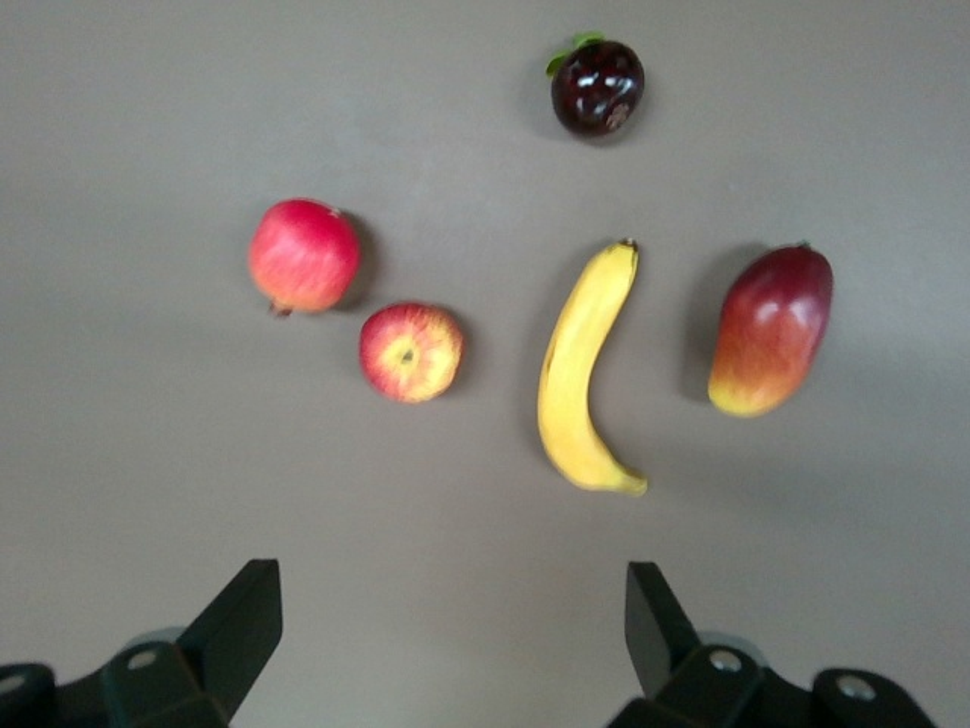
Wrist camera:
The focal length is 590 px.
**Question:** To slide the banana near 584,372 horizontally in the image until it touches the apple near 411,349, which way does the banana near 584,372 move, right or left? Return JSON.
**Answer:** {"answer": "left"}

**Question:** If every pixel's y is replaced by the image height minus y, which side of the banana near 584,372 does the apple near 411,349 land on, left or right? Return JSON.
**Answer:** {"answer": "left"}

